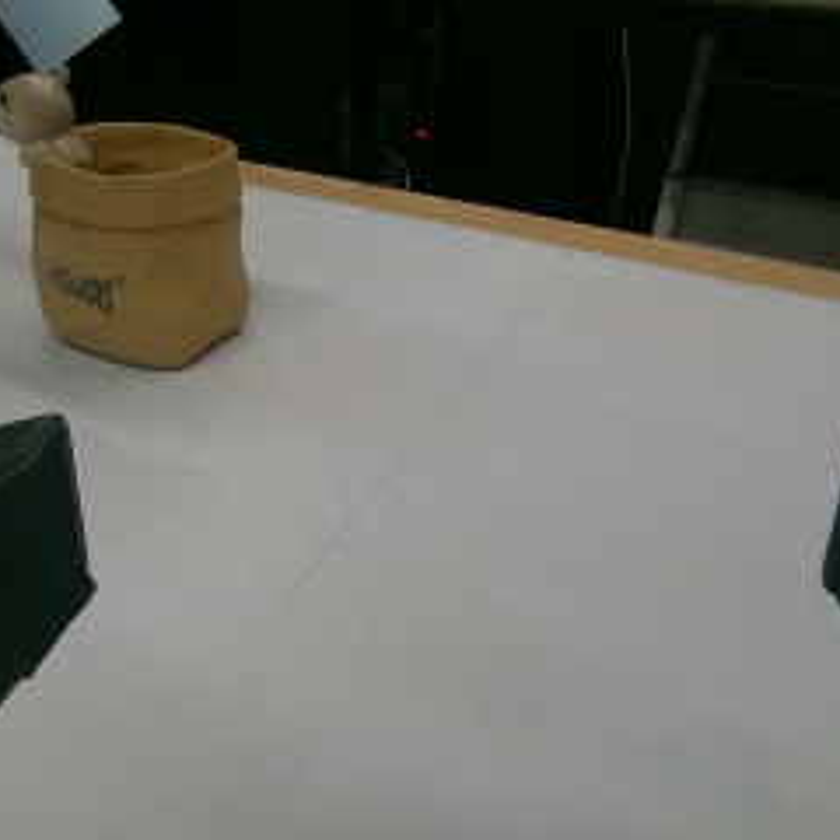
[request] Estimate depth: the cup. [centimetres] Leave out the unit.
[reply] 26.8
[request] Could you tell me whether the cup would fit into a gap 19 cm wide?
[reply] Yes.
